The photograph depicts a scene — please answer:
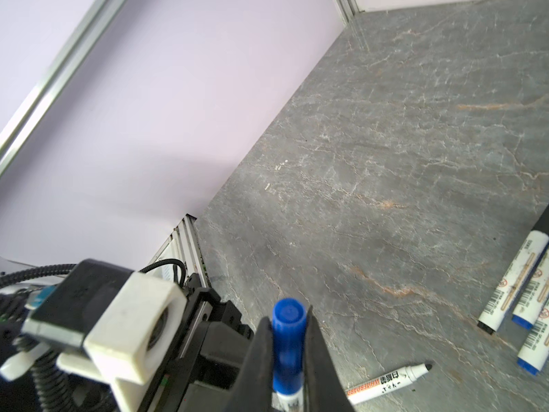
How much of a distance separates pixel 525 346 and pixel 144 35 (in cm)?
71.9

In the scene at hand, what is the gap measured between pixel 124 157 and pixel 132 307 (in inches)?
23.02

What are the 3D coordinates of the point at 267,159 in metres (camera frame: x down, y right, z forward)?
(-0.108, -0.014, 0.571)

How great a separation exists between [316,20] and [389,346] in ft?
2.30

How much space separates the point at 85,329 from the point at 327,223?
1.087 ft

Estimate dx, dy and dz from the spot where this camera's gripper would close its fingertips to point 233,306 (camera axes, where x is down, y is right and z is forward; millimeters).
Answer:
(32, -38, 105)

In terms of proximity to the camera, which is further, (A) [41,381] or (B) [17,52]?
(B) [17,52]

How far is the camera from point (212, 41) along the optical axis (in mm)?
532

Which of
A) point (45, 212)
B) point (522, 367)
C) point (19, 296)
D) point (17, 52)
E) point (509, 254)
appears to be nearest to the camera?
point (19, 296)

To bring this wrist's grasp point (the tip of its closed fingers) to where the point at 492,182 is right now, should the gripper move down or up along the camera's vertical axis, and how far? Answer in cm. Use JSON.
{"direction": "up", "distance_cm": 7.3}

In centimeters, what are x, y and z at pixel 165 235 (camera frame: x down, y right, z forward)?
(8.3, -33.1, 72.7)

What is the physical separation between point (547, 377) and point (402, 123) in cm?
31.8

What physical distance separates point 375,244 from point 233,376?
0.24m

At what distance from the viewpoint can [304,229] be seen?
0.41 meters

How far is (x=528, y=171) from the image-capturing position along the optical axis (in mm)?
238

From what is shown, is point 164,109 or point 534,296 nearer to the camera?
point 534,296

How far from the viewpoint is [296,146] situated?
518mm

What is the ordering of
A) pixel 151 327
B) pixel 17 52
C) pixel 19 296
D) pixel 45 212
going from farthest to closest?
pixel 45 212 → pixel 17 52 → pixel 19 296 → pixel 151 327

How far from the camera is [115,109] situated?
523 mm

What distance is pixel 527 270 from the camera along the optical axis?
0.20 metres

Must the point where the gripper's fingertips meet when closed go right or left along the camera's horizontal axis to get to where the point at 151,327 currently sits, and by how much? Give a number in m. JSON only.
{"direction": "left", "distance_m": 0.053}

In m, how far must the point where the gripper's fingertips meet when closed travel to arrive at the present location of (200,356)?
0.09

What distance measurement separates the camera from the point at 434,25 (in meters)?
0.40

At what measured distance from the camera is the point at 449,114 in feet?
1.05

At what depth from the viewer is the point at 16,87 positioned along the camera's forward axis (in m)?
0.44

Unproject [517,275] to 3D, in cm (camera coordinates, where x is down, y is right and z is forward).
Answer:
(6.1, 22.8, 20.6)

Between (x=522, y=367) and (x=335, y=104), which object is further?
(x=335, y=104)
